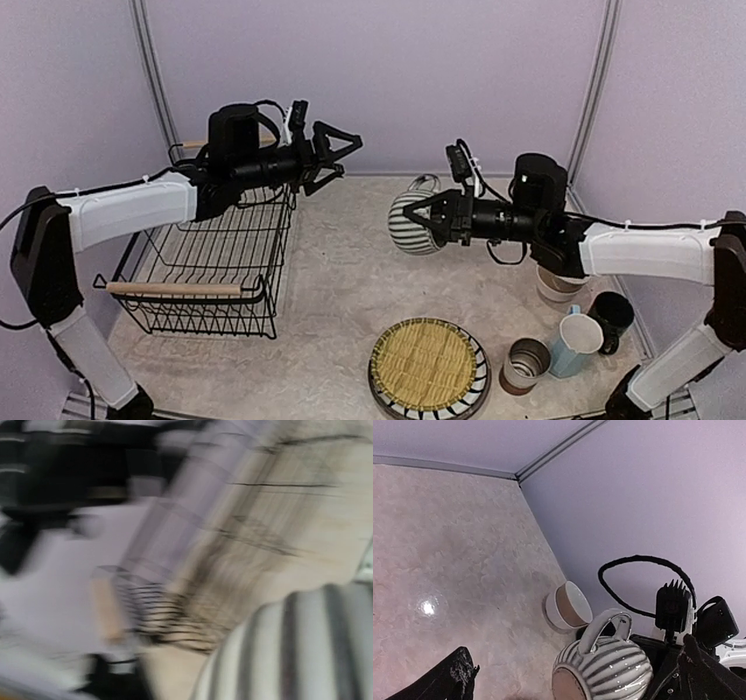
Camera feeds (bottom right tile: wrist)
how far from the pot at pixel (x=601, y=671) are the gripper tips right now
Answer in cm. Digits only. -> 10.4
